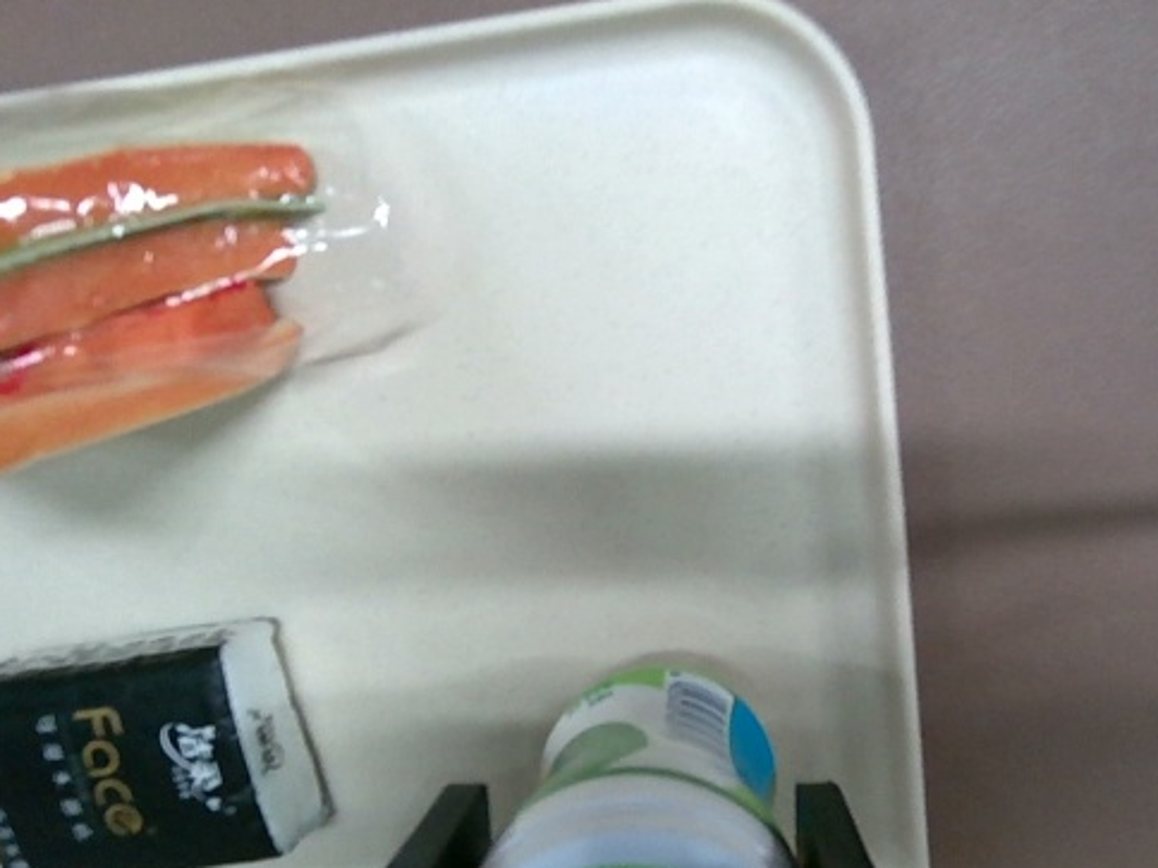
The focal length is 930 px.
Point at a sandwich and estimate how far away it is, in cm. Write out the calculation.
Pixel: (120, 285)
Opposite edges: (88, 160), (143, 424)
Span in the image = √((143 − 88)² + (424 − 160)²) = 270 px
True span ≈ 4.8 cm
Distance = focal length × true span ÷ span in the image = 930 × 4.8 ÷ 270 = 16.5 cm
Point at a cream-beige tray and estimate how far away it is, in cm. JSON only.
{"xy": [647, 285], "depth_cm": 20.4}
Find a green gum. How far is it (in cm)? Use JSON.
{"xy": [642, 850], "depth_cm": 12.2}
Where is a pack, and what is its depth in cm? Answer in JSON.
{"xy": [135, 752], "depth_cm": 20.5}
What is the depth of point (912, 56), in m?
0.193
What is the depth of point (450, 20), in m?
0.198
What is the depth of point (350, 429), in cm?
21.6
